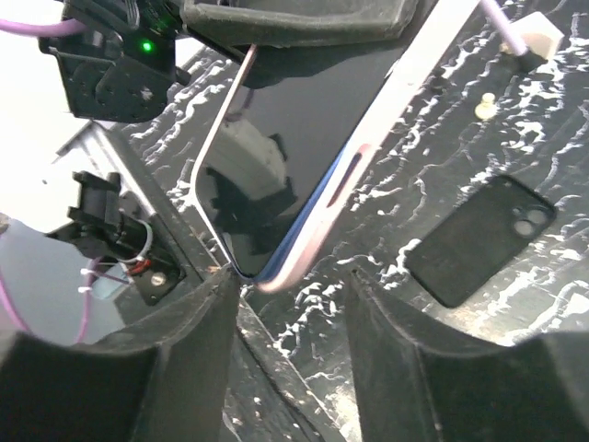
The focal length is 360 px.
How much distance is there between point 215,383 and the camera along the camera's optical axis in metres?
0.103

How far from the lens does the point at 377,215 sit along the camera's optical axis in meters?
0.434

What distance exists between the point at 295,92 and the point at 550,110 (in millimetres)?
419

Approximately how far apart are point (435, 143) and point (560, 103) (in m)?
0.140

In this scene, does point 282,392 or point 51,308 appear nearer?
point 282,392

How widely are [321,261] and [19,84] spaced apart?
566 mm

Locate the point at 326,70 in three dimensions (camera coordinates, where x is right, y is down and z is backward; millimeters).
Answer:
(10, -49, -113)

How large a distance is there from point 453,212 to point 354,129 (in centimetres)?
34.1

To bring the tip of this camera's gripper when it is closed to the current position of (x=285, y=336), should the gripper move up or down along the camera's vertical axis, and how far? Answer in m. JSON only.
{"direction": "down", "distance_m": 0.110}

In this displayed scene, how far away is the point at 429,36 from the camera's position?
0.305ft

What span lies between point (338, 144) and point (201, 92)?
57.9 cm

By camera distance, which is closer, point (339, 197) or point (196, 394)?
point (196, 394)

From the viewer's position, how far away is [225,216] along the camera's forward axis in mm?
140

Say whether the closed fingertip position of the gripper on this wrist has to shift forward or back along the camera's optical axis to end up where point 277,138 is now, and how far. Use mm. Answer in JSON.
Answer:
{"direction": "back", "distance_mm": 22}

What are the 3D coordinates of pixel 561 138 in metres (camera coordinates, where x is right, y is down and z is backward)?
(0.295, -0.095, -0.394)

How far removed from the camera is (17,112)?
600mm

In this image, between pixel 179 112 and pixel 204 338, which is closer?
pixel 204 338

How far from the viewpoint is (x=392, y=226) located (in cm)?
42.2

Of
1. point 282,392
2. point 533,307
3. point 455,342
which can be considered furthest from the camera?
point 282,392

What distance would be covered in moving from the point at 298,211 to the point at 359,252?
0.321 m

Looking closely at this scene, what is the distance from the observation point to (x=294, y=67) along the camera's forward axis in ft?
0.410

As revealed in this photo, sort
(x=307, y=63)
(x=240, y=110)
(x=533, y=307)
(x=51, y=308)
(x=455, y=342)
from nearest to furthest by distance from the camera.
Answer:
(x=455, y=342) → (x=307, y=63) → (x=240, y=110) → (x=533, y=307) → (x=51, y=308)

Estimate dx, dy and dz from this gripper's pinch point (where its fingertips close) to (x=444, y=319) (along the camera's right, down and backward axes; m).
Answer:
(0.155, 0.077, -0.220)

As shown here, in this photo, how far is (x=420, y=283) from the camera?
0.388 metres

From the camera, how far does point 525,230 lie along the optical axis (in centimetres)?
37.0

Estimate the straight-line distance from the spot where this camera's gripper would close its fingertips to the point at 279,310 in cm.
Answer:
29.5

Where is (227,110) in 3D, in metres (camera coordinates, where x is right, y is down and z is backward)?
(-0.029, -0.049, -0.154)
